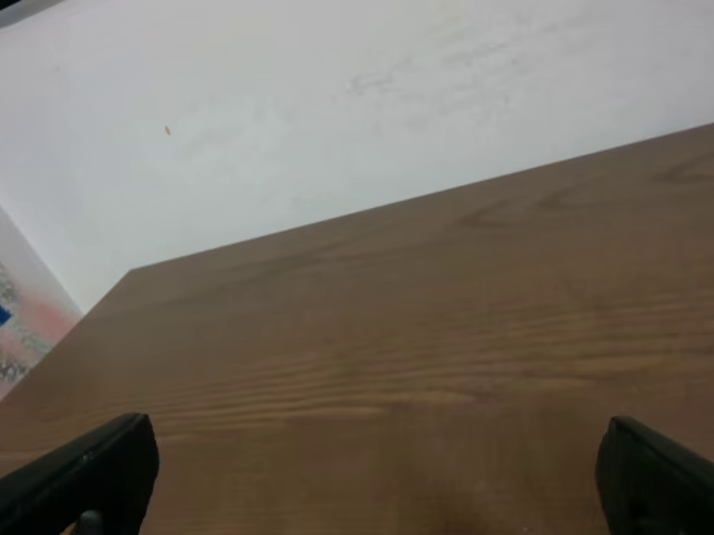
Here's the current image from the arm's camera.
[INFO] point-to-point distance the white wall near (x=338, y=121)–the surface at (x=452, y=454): 0.433 meters
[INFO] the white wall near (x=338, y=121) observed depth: 0.593 meters
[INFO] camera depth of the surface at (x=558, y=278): 0.383 meters
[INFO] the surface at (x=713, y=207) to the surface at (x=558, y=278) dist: 0.149 meters
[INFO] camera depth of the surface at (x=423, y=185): 0.618 meters
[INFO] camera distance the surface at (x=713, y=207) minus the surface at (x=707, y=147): -0.086 meters
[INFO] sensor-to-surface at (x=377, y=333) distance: 0.403 meters
